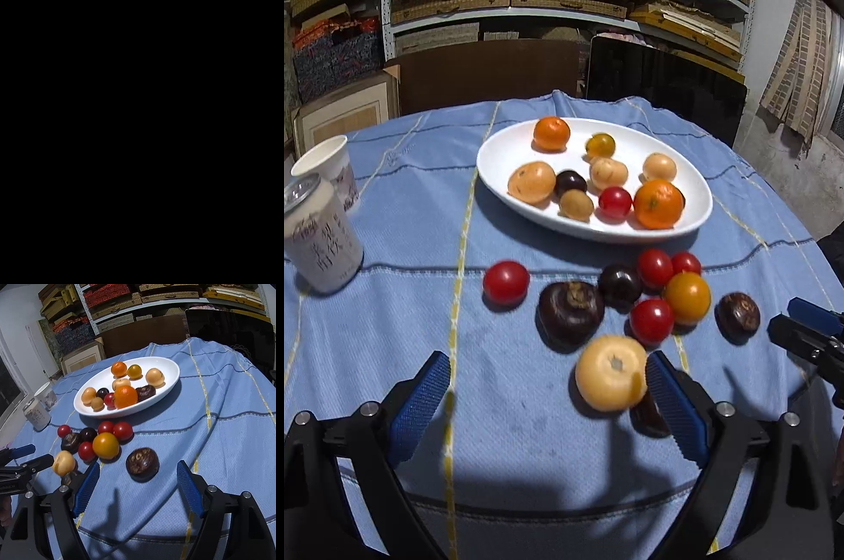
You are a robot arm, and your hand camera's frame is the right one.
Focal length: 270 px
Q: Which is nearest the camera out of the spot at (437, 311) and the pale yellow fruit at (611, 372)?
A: Weighing the spot at (437, 311) against the pale yellow fruit at (611, 372) for camera distance, the nearer is the pale yellow fruit at (611, 372).
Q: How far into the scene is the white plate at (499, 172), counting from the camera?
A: The white plate at (499, 172) sits 25.3 cm from the camera.
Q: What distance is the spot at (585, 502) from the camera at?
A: The spot at (585, 502) is at a depth of 10.8 cm.
